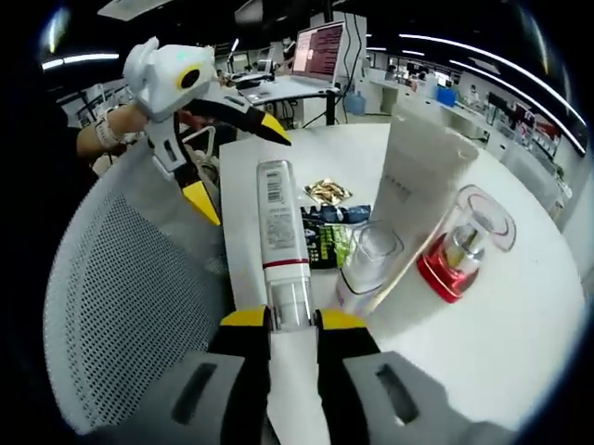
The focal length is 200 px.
What is the distance between the camera and the surface at (404,258)? I need it in inches. Around 4.4 inches.
How far apart, point to point, are the white tube at (276,232) and the surface at (445,251)? I need it in inches. Around 3.9 inches.
How far away from the viewer does the white tube at (276,232) sit? I need it in inches. Around 4.7 inches.
Find the distance between the surface at (445,251) and the camera. I need it in inches. Around 3.1 inches.
How far is the surface at (407,337) located from the surface at (404,258)? I need it in inches. Around 4.7 inches.
What's the camera depth reading for the surface at (227,275)? I need it in inches. Around 9.4 inches.
Estimate how far from the lens the surface at (407,337) is. I need it in inches. Around 6.1 inches.
